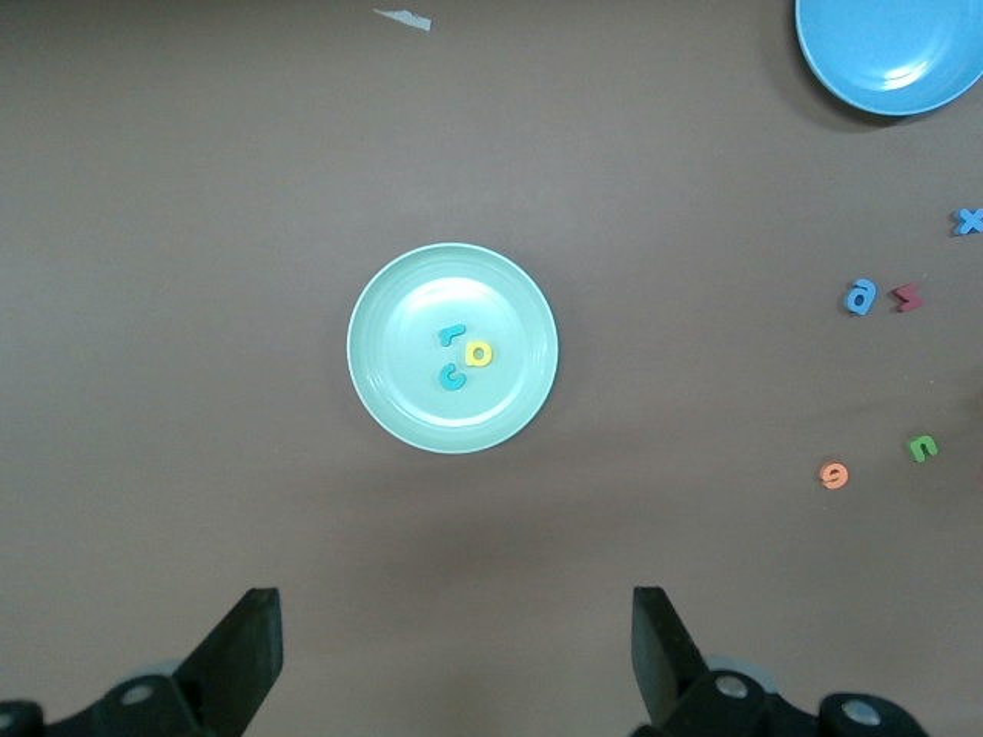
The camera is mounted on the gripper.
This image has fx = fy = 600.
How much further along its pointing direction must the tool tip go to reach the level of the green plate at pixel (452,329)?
In the pointing direction, the distance still to close between the jaws and the green plate at pixel (452,329) is 414 mm.
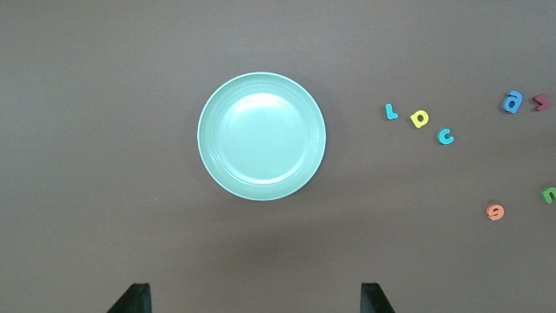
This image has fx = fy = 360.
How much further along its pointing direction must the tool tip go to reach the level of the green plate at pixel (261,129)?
In the pointing direction, the distance still to close between the jaws and the green plate at pixel (261,129) is 405 mm.
